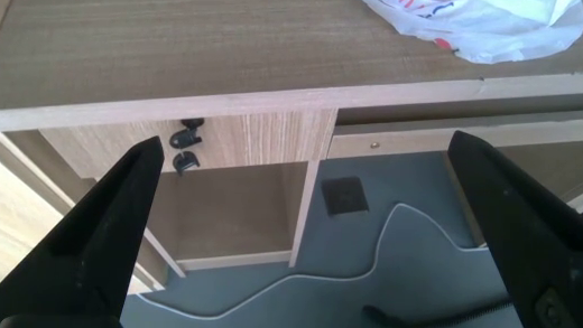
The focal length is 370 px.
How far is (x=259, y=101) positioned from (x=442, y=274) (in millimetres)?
835

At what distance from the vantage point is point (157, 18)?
337 mm

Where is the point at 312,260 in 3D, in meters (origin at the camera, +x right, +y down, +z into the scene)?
(0.050, 0.245, 0.942)

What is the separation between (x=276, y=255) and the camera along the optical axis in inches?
33.23

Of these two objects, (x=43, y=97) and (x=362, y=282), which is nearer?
(x=43, y=97)

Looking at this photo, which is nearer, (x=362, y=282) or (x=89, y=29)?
(x=89, y=29)

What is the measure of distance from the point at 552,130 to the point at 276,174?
0.585 meters

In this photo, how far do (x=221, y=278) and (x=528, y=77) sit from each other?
77.0 centimetres

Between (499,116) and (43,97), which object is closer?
(43,97)

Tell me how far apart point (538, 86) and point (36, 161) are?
48.7 centimetres

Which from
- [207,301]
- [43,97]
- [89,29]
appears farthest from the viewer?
[207,301]

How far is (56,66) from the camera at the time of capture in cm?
29.7

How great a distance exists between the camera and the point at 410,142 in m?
0.428

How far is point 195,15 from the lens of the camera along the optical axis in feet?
1.120

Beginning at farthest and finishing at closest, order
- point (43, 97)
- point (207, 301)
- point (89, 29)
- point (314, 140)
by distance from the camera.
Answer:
point (207, 301)
point (314, 140)
point (89, 29)
point (43, 97)

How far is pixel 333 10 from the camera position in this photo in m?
0.358

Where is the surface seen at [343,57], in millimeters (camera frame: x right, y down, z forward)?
(45, -94, 326)

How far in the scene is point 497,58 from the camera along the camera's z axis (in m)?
0.337

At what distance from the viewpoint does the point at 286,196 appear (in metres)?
0.839

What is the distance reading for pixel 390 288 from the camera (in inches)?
36.38

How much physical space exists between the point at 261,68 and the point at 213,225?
0.582 metres

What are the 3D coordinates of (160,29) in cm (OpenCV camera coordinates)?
(-12.0, -12.3, 32.8)

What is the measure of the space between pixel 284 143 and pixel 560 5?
269 millimetres
